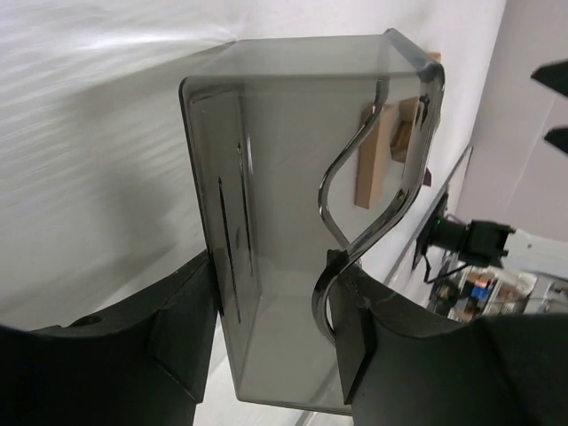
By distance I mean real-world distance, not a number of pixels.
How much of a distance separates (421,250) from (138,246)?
0.682 m

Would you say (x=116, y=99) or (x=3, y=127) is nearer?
(x=3, y=127)

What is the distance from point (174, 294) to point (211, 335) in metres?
0.037

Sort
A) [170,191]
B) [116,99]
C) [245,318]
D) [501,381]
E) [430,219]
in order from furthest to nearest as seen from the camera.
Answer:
[430,219] → [245,318] → [170,191] → [116,99] → [501,381]

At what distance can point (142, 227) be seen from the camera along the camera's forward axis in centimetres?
12.9

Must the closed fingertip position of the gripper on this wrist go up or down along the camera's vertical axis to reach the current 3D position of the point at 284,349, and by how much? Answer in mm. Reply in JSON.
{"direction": "down", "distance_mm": 50}

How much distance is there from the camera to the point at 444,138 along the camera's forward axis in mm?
567

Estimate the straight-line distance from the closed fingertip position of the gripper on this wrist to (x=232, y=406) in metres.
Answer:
0.150

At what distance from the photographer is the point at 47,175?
9.7cm

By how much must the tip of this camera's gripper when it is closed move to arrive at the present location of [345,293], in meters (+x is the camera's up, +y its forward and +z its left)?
(-0.005, -0.051, -0.023)

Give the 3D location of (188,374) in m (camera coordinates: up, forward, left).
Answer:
(-0.043, 0.095, 0.027)

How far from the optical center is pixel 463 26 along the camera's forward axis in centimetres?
42.7

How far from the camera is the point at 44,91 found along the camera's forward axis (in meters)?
0.090

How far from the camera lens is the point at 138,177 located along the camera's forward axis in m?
0.120

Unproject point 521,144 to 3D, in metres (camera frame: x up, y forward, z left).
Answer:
(0.174, 0.811, -0.554)

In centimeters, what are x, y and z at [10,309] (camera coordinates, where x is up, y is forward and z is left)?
(-2.7, 10.0, 8.1)

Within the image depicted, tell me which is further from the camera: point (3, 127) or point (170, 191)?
point (170, 191)

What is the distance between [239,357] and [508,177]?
93.4 centimetres

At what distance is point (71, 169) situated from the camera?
10.2cm

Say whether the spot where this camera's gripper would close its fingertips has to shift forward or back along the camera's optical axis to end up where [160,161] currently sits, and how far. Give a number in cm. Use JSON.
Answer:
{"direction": "back", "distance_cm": 2.4}

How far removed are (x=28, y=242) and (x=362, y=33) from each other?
0.213 m

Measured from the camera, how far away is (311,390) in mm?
167

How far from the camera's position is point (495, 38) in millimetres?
677

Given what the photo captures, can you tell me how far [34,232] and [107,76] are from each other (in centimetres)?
5.0

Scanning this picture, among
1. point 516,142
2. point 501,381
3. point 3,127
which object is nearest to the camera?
point 501,381

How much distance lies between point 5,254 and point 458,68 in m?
0.539

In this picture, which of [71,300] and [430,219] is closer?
[71,300]
